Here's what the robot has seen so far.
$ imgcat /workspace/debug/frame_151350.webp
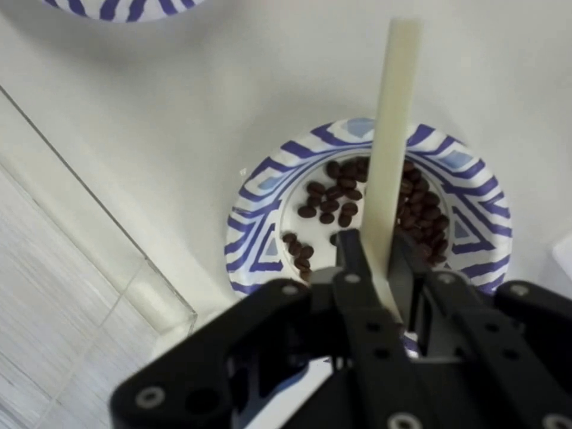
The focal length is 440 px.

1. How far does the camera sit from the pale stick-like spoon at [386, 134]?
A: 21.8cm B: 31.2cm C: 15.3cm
C
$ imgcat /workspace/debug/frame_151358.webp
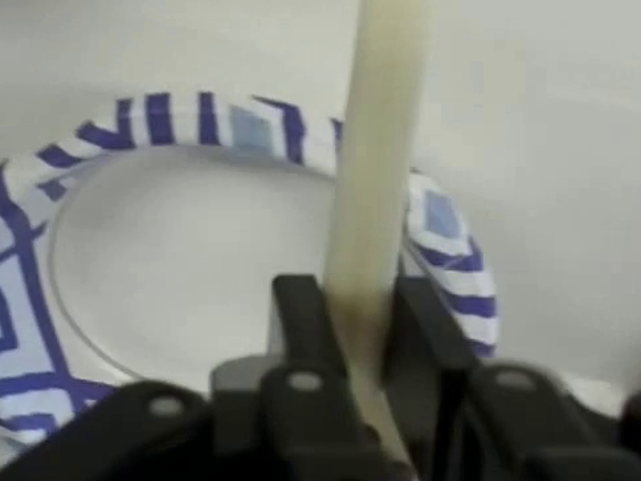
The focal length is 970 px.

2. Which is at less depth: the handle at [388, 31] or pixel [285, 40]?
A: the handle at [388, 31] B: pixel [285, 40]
A
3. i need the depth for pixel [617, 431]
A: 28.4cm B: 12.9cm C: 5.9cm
B
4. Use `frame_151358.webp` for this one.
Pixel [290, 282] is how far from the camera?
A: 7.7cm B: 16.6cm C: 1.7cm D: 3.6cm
B
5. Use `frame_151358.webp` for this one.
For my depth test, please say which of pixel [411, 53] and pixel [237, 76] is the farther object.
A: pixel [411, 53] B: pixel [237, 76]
B
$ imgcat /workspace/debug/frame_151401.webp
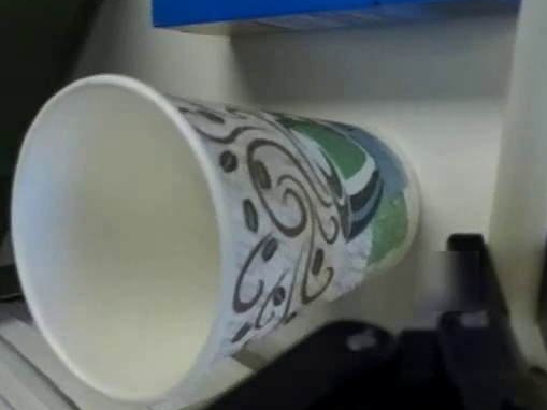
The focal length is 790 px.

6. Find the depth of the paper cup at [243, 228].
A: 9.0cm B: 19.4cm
B
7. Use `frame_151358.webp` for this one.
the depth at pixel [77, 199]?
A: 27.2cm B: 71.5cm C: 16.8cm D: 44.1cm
A
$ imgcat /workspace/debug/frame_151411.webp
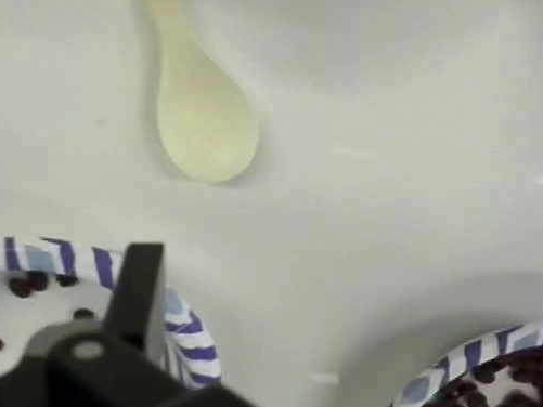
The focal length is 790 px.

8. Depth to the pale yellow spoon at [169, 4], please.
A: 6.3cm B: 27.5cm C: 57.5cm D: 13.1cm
B
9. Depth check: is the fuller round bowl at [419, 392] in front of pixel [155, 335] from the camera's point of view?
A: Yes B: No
B
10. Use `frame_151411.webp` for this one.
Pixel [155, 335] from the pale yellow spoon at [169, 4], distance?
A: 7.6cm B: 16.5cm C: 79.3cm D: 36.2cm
B
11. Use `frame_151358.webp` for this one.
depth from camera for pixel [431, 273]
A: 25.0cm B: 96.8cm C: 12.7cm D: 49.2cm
A
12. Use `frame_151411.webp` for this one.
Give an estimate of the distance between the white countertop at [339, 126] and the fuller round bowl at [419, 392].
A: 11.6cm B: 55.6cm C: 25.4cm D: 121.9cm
A
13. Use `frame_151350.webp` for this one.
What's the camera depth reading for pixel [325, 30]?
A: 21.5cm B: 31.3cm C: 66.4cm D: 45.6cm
A
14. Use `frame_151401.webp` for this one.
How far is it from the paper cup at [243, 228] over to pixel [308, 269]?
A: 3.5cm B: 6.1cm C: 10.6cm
A
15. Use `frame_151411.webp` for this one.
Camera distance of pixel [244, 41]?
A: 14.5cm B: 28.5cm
B
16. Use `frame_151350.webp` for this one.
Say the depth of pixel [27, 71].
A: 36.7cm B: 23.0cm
B
